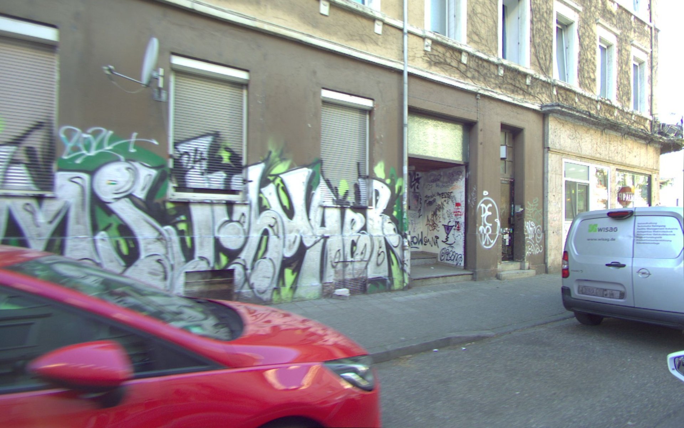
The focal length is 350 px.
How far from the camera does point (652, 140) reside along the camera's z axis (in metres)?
13.2

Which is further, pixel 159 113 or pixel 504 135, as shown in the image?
pixel 504 135

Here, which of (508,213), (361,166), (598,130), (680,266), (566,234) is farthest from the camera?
(598,130)

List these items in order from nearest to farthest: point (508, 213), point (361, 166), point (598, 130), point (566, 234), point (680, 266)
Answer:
1. point (680, 266)
2. point (566, 234)
3. point (361, 166)
4. point (508, 213)
5. point (598, 130)

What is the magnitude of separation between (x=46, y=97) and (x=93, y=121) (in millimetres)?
595

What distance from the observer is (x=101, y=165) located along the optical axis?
15.4 ft

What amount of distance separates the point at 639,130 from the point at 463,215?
8.49 meters

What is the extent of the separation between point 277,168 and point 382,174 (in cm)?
223

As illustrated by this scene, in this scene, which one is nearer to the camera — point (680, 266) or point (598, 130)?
point (680, 266)

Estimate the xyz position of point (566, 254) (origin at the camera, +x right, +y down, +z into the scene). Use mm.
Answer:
(3461, 574, 5473)

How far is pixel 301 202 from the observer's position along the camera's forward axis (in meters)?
6.16

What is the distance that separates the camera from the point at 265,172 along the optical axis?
5.84 metres

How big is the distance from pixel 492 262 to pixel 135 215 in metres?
7.77

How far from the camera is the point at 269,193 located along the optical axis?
19.4ft

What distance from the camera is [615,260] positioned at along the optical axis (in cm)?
490

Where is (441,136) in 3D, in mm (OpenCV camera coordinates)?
(2290, -1832, 8326)

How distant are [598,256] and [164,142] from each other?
6444mm

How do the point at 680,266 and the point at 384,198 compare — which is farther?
the point at 384,198

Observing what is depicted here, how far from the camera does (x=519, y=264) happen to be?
9536 millimetres

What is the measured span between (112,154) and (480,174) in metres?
7.49

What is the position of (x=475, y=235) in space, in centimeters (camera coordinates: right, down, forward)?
(317, 44, 847)

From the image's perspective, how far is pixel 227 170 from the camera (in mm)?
5648

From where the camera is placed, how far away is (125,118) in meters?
4.80
